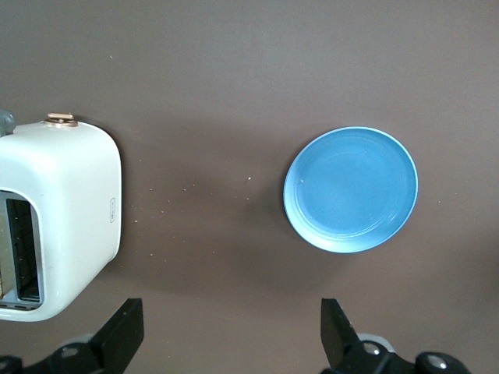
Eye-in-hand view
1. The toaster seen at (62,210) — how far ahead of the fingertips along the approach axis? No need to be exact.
Something like 16 cm.
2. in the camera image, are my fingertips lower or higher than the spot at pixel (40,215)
In the camera image, the fingertips appear lower than the spot at pixel (40,215).
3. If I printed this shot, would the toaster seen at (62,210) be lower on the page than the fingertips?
No.
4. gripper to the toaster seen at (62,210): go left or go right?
Should be left.
